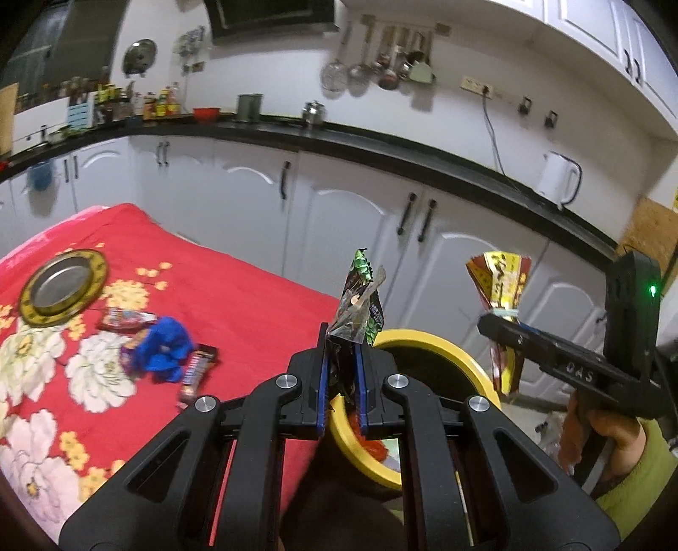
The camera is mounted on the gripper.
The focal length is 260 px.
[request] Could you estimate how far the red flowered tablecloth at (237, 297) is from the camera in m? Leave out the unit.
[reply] 0.335
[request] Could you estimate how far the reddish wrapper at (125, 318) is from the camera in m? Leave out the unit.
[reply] 0.230
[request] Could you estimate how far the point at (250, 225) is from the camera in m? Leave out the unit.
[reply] 0.944
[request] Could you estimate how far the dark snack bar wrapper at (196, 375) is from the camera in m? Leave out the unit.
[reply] 0.210
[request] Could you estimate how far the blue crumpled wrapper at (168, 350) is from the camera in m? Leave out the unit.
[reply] 0.216
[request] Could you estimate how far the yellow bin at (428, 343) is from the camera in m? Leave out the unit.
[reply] 0.421
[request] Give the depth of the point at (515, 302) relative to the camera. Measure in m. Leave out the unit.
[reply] 0.178
